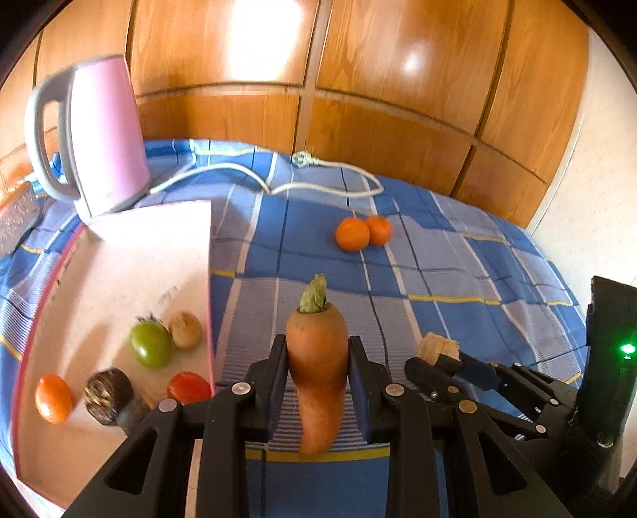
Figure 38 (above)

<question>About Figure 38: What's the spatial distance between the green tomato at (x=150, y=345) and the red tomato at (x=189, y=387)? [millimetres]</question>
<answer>about 39 millimeters</answer>
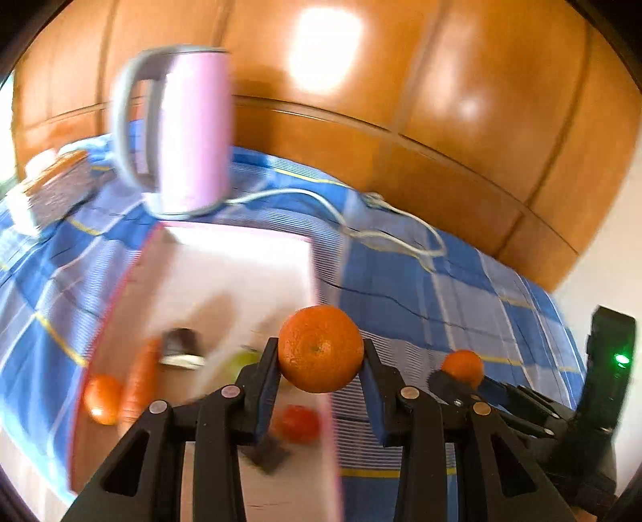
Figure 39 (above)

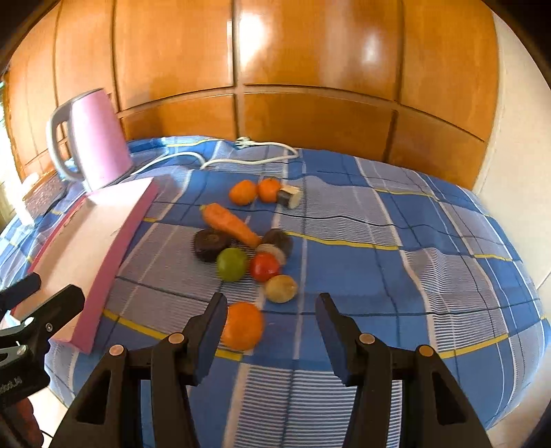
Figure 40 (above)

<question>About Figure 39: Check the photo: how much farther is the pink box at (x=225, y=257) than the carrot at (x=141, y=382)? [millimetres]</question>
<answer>about 137 millimeters</answer>
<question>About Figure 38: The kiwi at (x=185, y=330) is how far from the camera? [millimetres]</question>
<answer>about 146 millimeters</answer>
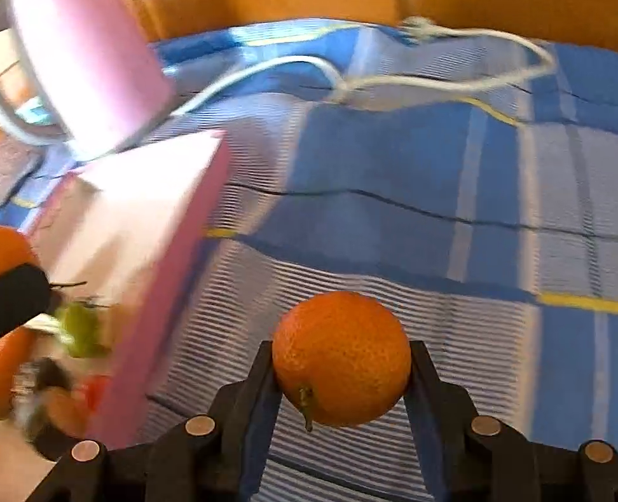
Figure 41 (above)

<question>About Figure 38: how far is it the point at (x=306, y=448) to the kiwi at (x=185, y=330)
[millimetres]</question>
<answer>about 108 millimeters</answer>
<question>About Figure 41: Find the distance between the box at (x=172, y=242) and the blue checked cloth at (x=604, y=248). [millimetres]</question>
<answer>about 242 millimeters</answer>
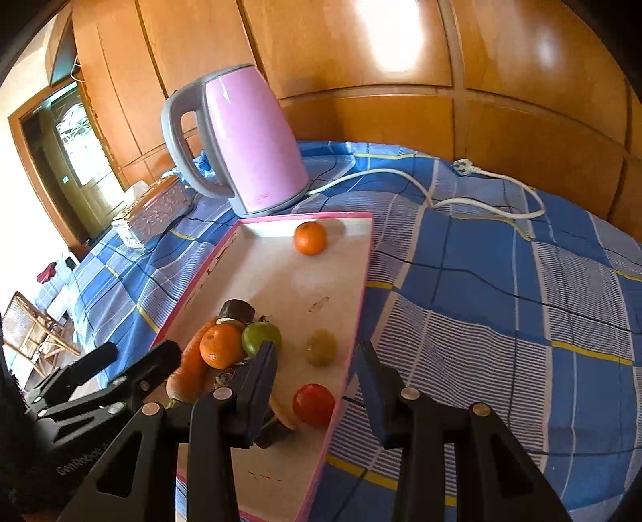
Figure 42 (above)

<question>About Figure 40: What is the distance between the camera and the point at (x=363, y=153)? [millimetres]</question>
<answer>about 474 millimeters</answer>
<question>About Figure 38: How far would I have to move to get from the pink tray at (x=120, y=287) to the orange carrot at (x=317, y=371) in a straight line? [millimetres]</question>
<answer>about 208 millimeters</answer>
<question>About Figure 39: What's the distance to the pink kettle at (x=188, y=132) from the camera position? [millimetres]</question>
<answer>about 225 millimeters</answer>
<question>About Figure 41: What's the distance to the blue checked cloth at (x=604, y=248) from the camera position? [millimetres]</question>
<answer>about 167 millimeters</answer>
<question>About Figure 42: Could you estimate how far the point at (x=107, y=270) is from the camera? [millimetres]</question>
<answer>about 441 millimeters</answer>
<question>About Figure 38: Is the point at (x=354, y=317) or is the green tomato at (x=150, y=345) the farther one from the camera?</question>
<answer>the point at (x=354, y=317)</answer>
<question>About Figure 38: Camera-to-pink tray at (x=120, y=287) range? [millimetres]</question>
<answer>about 180 millimeters</answer>
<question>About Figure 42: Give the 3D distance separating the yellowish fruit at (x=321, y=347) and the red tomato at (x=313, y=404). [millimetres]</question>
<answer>about 44 millimeters</answer>
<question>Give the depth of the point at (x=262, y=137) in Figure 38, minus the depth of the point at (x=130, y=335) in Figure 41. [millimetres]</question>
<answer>233 millimeters</answer>
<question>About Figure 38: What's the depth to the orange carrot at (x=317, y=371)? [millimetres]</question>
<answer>about 98 millimeters</answer>
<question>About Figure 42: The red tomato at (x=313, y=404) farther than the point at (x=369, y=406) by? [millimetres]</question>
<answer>about 63 millimeters</answer>
